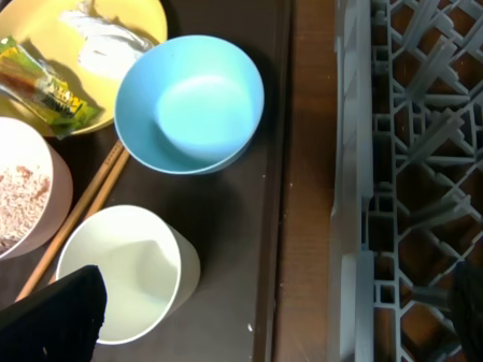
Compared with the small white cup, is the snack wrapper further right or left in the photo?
left
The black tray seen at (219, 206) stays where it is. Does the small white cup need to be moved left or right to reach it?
right
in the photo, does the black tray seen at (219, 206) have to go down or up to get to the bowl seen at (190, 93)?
up
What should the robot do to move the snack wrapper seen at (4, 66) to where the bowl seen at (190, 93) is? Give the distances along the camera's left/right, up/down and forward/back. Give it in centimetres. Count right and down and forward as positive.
17.8, 2.9, -1.0
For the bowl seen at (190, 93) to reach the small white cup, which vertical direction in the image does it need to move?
down
